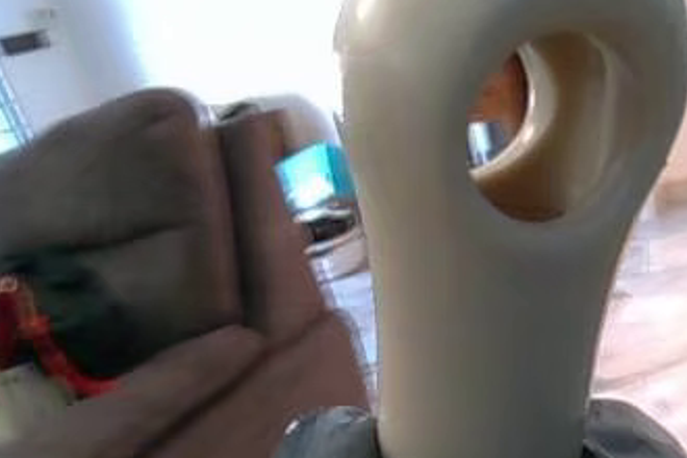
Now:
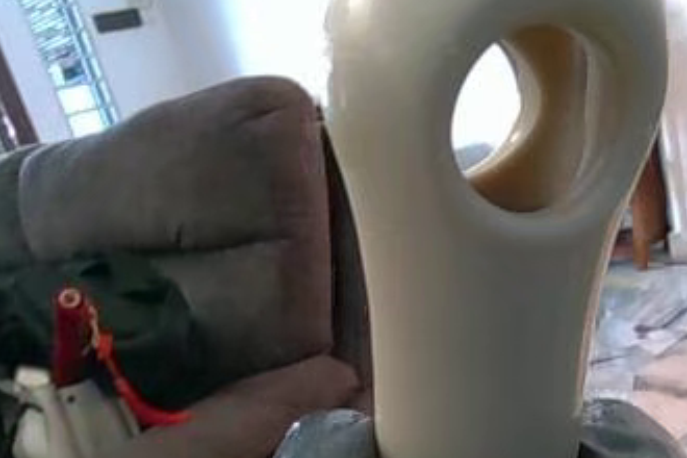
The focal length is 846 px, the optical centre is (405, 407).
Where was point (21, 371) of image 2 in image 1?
out of view
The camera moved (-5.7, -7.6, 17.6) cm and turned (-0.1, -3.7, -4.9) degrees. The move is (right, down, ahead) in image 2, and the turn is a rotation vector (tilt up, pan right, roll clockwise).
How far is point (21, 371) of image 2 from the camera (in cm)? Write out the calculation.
In image 1: out of view, so can't triangulate
Estimated depth: about 109.3 cm
